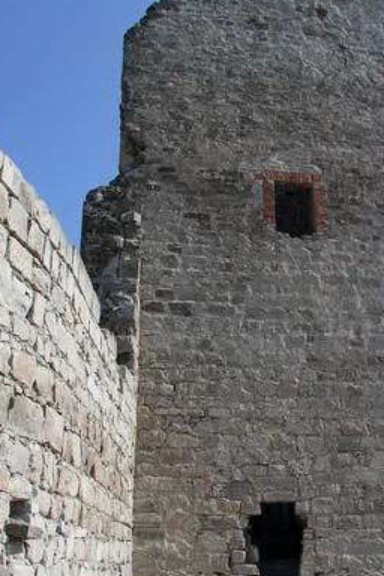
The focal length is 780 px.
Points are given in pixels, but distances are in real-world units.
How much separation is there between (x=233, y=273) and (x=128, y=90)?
2505 millimetres

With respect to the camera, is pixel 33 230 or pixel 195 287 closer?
pixel 33 230

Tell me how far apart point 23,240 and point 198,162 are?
16.1 ft

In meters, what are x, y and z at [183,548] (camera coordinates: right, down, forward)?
(-0.08, 2.44, 7.13)

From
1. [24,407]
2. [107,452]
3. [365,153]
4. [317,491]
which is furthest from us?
[365,153]

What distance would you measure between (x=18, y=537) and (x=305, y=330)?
488cm

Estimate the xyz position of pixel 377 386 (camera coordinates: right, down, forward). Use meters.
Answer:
(1.95, 1.03, 8.01)

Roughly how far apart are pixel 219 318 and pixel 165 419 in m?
1.22

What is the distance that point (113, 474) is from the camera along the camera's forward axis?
6.18 meters

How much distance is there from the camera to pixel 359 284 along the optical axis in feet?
27.7

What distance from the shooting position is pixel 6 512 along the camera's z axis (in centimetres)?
363

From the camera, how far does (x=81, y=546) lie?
16.2ft

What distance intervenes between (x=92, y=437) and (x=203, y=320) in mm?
2858

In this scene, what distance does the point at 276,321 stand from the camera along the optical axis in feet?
26.6

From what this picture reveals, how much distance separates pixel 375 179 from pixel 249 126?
1.59m

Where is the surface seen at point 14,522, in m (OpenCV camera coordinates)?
(-0.86, 1.13, 3.72)

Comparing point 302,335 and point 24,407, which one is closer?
point 24,407

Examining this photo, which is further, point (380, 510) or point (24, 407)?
point (380, 510)

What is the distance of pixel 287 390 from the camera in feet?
25.7

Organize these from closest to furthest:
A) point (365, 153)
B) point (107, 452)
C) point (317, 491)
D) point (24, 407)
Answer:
1. point (24, 407)
2. point (107, 452)
3. point (317, 491)
4. point (365, 153)

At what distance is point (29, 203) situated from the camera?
165 inches

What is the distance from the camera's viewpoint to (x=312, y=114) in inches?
364

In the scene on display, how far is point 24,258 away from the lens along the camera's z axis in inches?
161
